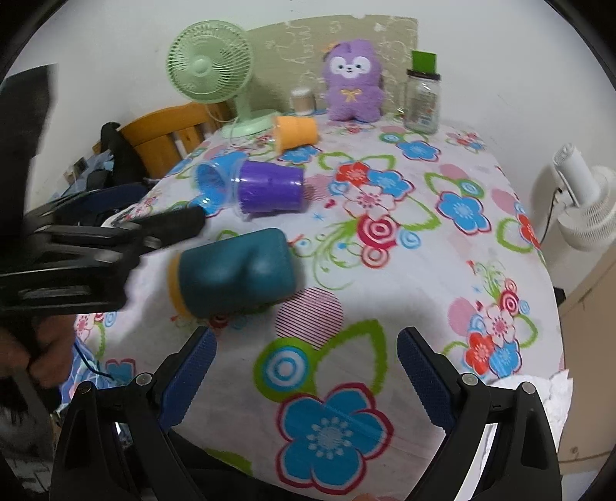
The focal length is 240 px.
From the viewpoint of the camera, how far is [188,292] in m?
0.182

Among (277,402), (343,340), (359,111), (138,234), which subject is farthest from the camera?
(359,111)

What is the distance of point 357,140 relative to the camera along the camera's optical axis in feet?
1.321

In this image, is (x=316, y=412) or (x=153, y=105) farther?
(x=153, y=105)

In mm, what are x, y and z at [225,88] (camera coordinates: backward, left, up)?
(-397, 178, 388)

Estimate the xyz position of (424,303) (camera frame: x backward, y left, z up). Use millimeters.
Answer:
(-192, -106, -35)

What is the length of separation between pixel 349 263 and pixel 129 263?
0.638 feet

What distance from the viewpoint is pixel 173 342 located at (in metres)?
0.204

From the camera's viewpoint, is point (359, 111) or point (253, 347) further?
point (359, 111)

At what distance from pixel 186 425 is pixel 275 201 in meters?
0.249

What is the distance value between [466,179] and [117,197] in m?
0.442

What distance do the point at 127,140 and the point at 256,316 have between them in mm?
1083

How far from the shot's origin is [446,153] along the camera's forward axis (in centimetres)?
34.7

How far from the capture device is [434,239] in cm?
23.3

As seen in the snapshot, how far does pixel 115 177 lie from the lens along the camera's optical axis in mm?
689

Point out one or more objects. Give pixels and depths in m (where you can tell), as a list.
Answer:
- white fan (585,204)
- green lid (424,62)
- green desk fan (210,69): 0.340 m
- purple plush toy (352,81): 0.399 m

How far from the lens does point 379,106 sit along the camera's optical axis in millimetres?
439

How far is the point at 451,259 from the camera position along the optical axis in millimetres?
214
